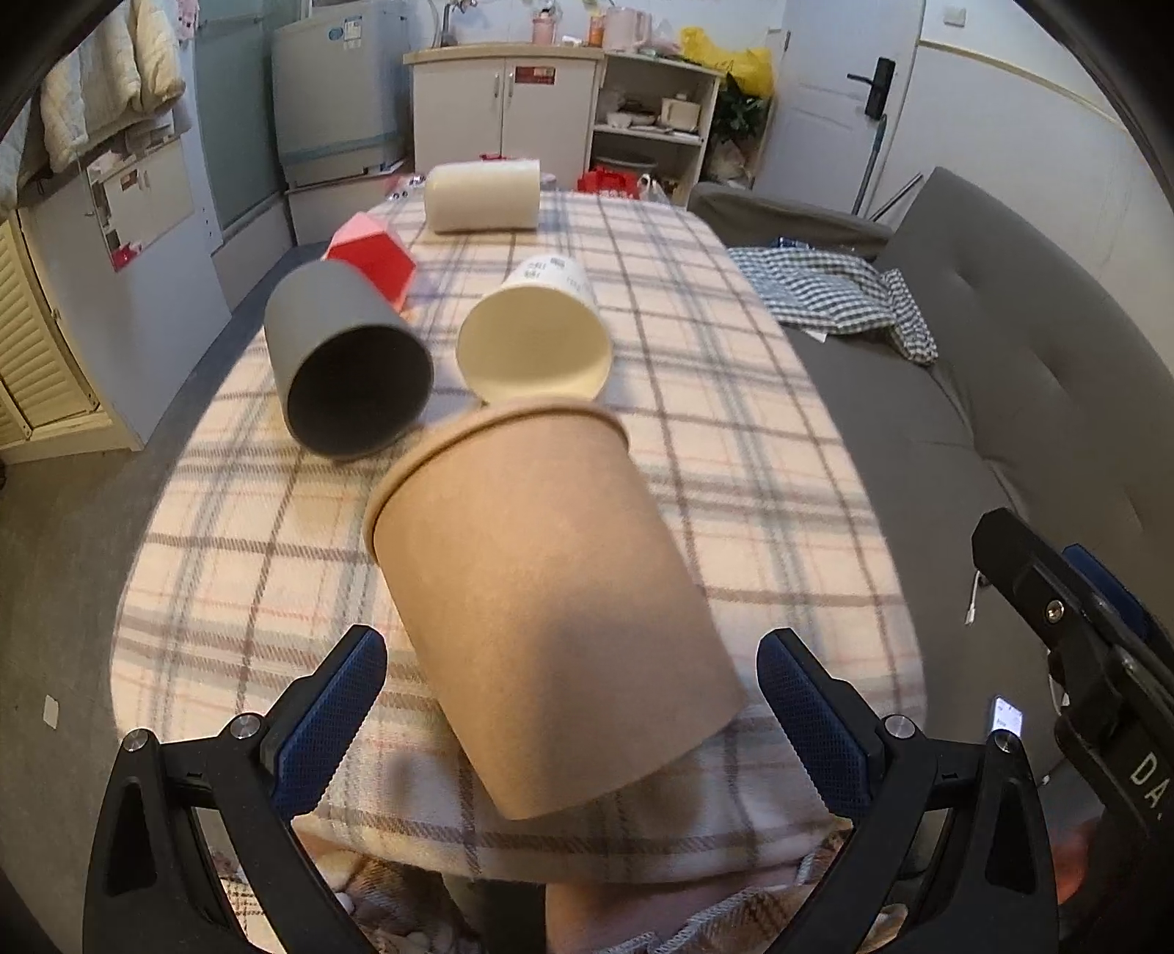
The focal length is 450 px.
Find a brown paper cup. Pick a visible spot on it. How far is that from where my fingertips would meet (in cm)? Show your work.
Where the fingertips would meet: pixel (569, 620), depth ≈ 13.1 cm
Brown paper cup: pixel (577, 664), depth ≈ 8.6 cm
Forward = object depth − fingertip depth = 8.6 − 13.1 = -4.5 cm
Right of the fingertips ≈ 0.2 cm
Down from the fingertips ≈ -0.3 cm
Straight-line distance = √(forward² + right² + down²) = √((-4.5)² + 0.2² + (-0.3)²) = 4.5 cm
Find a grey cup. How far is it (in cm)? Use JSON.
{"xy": [352, 372], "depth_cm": 21.6}
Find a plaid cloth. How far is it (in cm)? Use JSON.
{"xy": [250, 574], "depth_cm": 16.1}
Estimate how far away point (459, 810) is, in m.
0.120
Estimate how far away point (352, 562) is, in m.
0.171
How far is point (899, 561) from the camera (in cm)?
44.4
